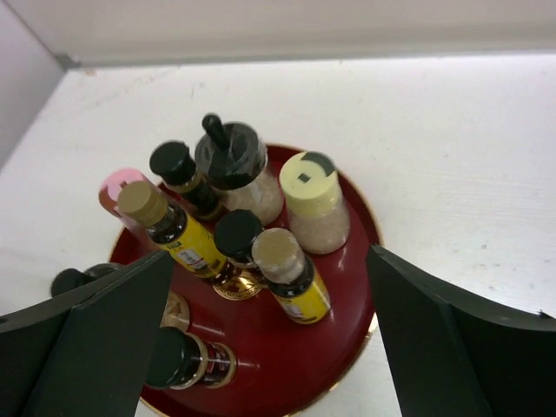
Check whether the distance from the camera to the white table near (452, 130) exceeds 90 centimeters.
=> no
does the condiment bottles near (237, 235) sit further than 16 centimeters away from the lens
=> yes
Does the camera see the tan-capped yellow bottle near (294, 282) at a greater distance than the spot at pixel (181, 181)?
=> no
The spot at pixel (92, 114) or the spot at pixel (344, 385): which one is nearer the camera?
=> spot at pixel (344, 385)
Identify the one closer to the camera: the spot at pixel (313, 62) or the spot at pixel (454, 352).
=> spot at pixel (454, 352)
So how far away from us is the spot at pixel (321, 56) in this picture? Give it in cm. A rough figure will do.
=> 51
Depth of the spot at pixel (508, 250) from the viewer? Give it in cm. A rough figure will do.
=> 32
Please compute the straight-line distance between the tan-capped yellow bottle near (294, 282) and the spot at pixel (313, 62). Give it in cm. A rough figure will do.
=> 39
